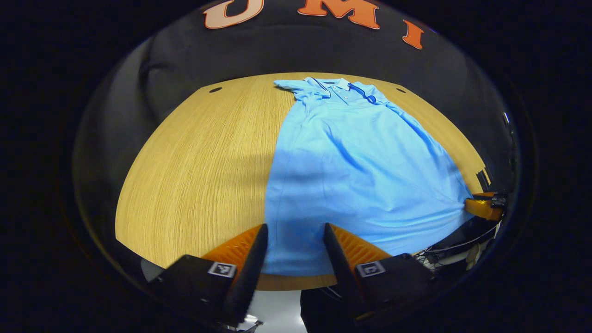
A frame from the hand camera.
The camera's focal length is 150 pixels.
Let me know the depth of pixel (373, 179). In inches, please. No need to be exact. 7in
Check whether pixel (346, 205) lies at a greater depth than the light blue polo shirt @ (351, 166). No
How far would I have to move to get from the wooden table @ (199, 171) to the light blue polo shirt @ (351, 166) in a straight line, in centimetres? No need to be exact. 23cm
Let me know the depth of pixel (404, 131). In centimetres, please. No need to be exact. 26cm
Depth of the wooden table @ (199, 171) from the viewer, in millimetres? 198mm
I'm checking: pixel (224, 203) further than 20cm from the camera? No
